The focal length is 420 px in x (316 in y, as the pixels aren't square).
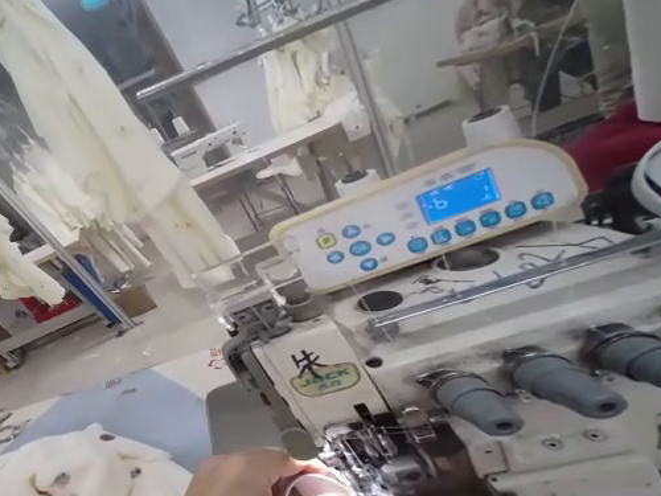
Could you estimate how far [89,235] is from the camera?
254.1cm

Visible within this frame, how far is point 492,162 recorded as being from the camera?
0.288 m

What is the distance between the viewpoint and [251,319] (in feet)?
0.644

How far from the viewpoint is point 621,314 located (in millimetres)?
241

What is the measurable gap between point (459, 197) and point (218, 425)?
272 mm

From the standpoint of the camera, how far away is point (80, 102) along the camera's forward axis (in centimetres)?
79.6

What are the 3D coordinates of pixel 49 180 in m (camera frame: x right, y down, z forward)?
(-1.652, -0.626, 2.326)

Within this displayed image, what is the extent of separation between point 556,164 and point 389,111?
2228 millimetres

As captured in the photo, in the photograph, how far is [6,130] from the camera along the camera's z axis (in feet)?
6.871

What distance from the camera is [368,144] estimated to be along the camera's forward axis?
2488mm

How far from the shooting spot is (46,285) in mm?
1370

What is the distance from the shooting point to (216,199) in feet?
7.763

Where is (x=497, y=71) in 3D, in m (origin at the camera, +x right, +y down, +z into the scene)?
(0.657, -1.019, 2.618)

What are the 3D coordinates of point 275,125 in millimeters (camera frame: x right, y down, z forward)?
(-349, -964, 2823)

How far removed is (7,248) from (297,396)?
1510 mm

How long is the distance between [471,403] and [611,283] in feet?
0.329
